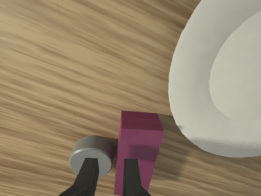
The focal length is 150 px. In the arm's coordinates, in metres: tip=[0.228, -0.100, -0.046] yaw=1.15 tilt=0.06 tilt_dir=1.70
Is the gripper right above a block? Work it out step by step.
Block: at (137, 145)
Where the gripper would land: (114, 125)
Offset right in the picture ≈ 0.022 m
Offset up in the picture ≈ -0.002 m
Picture right, in the arm's axes = (cos(yaw), sin(yaw)) = (cos(1.15), sin(1.15)) = (0.408, 0.913)
Picture up, in the arm's axes = (-sin(yaw), cos(yaw)) = (-0.913, 0.408)
Move = offset right · picture right + offset up · picture up = 0.022 · (0.408, 0.913) + (-0.002) · (-0.913, 0.408) = (0.011, 0.019) m
Target = tip + move = (0.228, -0.100) + (0.011, 0.019) = (0.239, -0.081) m
Distance to move = √(0.011² + 0.019²) = 0.022 m
Lined up (within 0.02 m)? 0.022 ≥ 0.02, so no
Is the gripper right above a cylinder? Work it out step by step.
Cylinder: at (92, 150)
Where the gripper would land: (114, 125)
Offset right in the picture ≈ -0.020 m
Offset up in the picture ≈ -0.016 m
Picture right, in the arm's axes = (cos(yaw), sin(yaw)) = (cos(1.15), sin(1.15)) = (0.408, 0.913)
Picture up, in the arm's axes = (-sin(yaw), cos(yaw)) = (-0.913, 0.408)
Move = offset right · picture right + offset up · picture up = -0.020 · (0.408, 0.913) + (-0.016) · (-0.913, 0.408) = (0.006, -0.025) m
Target = tip + move = (0.228, -0.100) + (0.006, -0.025) = (0.234, -0.125) m
Distance to move = √(0.006² + (-0.025)²) = 0.026 m
Lined up (within 0.02 m)? 0.026 ≥ 0.02, so no
